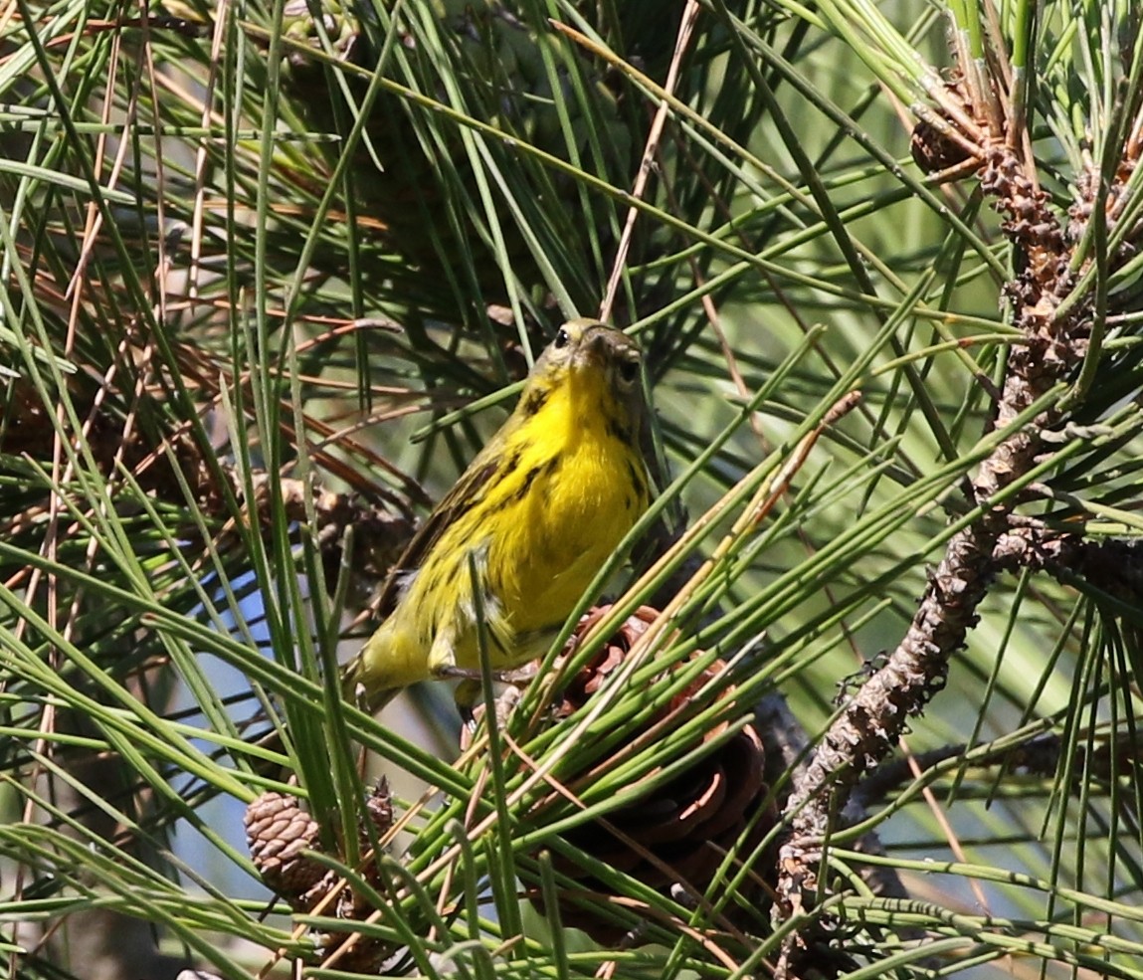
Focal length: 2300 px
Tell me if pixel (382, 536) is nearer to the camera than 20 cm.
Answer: Nope
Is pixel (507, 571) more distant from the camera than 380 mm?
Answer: Yep
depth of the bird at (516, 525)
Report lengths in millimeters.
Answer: Approximately 577 mm
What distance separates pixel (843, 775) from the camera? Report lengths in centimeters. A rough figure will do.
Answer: Approximately 41 cm
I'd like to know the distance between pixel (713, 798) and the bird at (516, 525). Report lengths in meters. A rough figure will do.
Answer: Approximately 0.14 m
